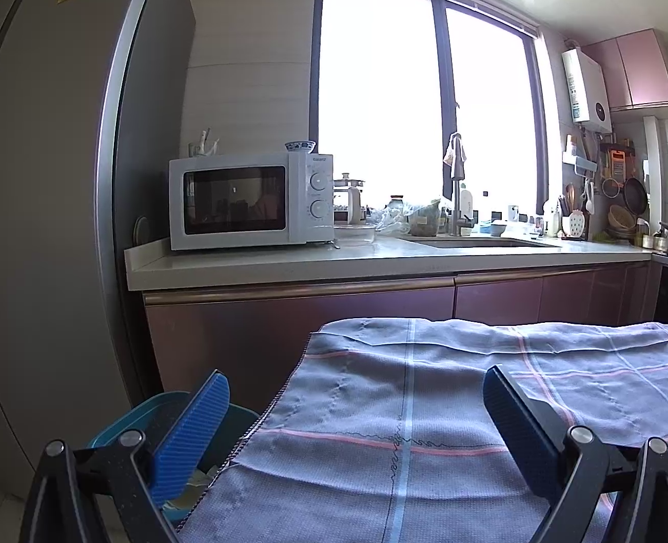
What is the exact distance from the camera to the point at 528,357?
1.173 feet

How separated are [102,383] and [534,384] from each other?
0.76m

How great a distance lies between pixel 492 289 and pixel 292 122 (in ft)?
3.07

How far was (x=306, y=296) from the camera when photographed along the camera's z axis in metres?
0.66

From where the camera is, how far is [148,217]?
735 millimetres

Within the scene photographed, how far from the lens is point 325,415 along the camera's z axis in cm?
27.1

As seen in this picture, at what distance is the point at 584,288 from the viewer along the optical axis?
0.88m

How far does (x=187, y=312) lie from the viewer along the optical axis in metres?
0.61

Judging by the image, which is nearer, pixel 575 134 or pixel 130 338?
pixel 130 338

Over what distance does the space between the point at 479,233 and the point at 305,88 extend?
38.94 inches

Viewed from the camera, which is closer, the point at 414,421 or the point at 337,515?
the point at 337,515

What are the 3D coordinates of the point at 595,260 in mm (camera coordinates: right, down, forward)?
(962, -50, 872)

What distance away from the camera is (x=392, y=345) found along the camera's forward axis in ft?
1.32

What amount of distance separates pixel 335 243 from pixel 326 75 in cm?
87.6

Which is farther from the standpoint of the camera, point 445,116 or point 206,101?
point 445,116

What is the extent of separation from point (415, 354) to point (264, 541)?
0.29m

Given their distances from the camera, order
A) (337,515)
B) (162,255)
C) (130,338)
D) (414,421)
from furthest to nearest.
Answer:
(162,255) > (130,338) > (414,421) > (337,515)

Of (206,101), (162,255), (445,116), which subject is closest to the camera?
(162,255)

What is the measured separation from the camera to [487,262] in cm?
74.6

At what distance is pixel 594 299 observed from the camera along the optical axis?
35.74 inches

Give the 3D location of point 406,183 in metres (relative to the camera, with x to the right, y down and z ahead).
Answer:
(0.330, -0.411, 1.401)

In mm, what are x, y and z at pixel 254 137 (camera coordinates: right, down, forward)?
(-310, -509, 1105)

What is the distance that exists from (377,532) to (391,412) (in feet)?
0.45
